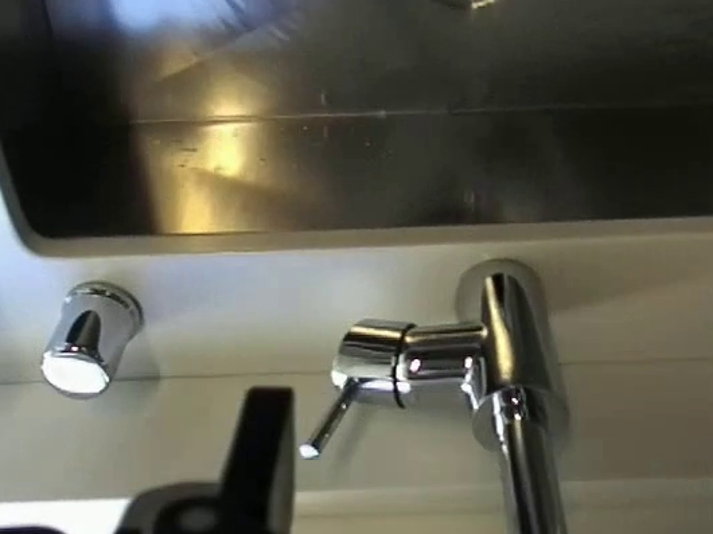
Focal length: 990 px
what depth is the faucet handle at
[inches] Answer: 21 in
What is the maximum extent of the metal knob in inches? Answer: 3 in
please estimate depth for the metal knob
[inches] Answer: 22 in
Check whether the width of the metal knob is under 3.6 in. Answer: yes
